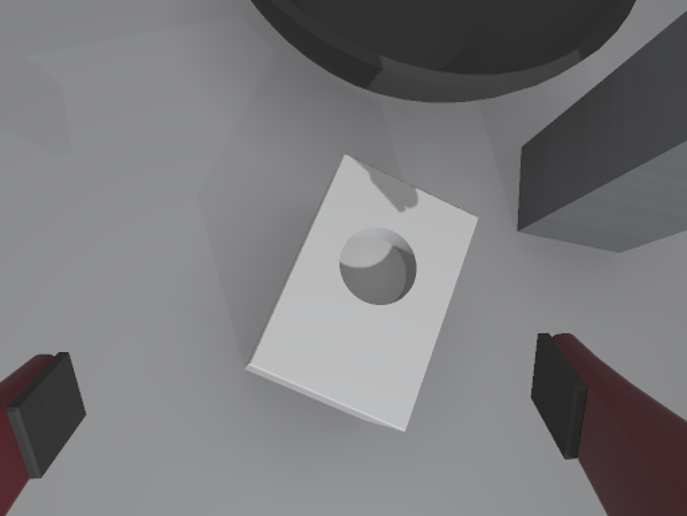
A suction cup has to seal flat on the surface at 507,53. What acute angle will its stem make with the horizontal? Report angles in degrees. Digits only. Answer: 37
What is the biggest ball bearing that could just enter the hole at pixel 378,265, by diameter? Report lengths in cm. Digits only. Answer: 2
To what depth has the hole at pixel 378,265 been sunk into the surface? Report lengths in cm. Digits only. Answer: 1
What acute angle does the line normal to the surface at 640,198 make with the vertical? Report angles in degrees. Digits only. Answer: 90
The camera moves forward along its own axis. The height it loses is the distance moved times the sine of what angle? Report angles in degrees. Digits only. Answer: 72
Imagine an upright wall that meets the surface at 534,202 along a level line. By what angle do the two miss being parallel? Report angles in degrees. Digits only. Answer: 0
